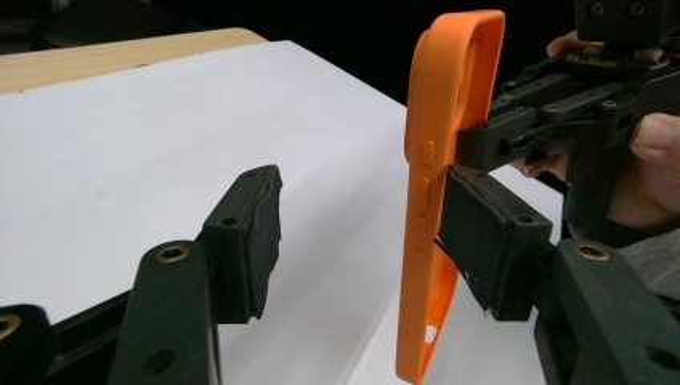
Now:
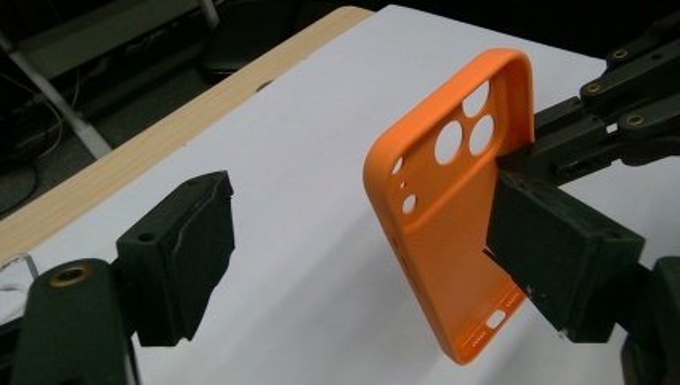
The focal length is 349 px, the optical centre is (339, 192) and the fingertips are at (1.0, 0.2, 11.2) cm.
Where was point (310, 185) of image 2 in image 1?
[200, 169]
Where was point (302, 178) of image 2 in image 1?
[190, 161]
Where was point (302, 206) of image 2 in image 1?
[189, 188]
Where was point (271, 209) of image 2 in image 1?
[149, 185]
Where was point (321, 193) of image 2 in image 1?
[213, 179]
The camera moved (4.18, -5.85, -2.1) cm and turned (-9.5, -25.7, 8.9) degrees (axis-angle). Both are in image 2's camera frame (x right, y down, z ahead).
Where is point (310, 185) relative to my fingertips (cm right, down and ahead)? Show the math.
Same point in image 1: (200, 169)
Lens distortion: small
Without the rotation = (200, 169) rotated by (9.5, 25.7, -8.9) degrees = (356, 122)
Disparity in y = 122 − 185 = -63 px
Pixels from centre = 122 − 192 = -70 px
Depth = (focal length × move down − pixels from centre × move ahead) ÷ disparity = (349 × (-5.85) − (-70) × (-2.1)) ÷ (-63) = (-2041.65 − 147) ÷ (-63) = -2188.65 ÷ (-63) = 34.7 cm
Right of the camera = (x − centre x) × depth ÷ focal length = (310 − 339) × 34.7 ÷ 349 = -2.9 cm
Down from the camera = (y − centre y) × depth ÷ focal length = (185 − 192) × 34.7 ÷ 349 = -0.7 cm
From the fingertips = (right, down, depth) − fingertips = (-2.9, -0.7, 34.7) − (1.0, 0.2, 11.2) = (-3.9, -0.9, 23.5) cm
Would the fingertips close on that exact spot? no
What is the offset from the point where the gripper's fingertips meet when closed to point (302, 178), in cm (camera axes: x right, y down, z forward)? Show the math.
Same point in image 1: (190, 161)
Lens distortion: small
Without the rotation = (190, 161) rotated by (9.5, 25.7, -8.9) degrees = (346, 116)
Disparity in y = 116 − 178 = -62 px
Pixels from centre = 116 − 192 = -76 px
Depth = (focal length × move down − pixels from centre × move ahead) ÷ disparity = (349 × (-5.85) − (-76) × (-2.1)) ÷ (-62) = (-2041.65 − 159.6) ÷ (-62) = -2201.25 ÷ (-62) = 35.5 cm
Right of the camera = (x − centre x) × depth ÷ focal length = (302 − 339) × 35.5 ÷ 349 = -3.8 cm
Down from the camera = (y − centre y) × depth ÷ focal length = (178 − 192) × 35.5 ÷ 349 = -1.4 cm
From the fingertips = (right, down, depth) − fingertips = (-3.8, -1.4, 35.5) − (1.0, 0.2, 11.2) = (-4.8, -1.6, 24.3) cm
Would the fingertips close on that exact spot? no
